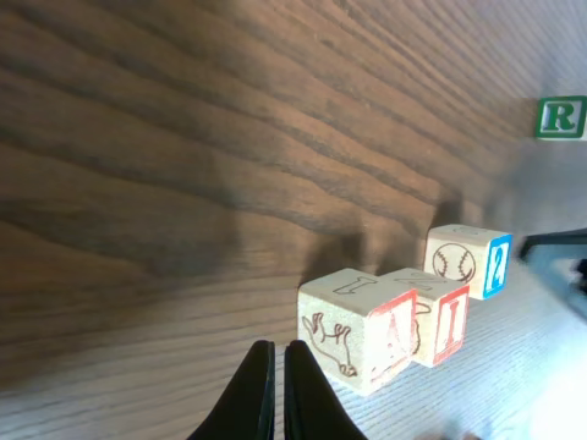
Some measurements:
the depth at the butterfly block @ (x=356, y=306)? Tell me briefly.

12.5 cm.

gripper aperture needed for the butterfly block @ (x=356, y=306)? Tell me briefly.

Around 3.9 cm across.

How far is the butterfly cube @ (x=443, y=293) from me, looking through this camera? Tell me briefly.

Approximately 15.7 cm.

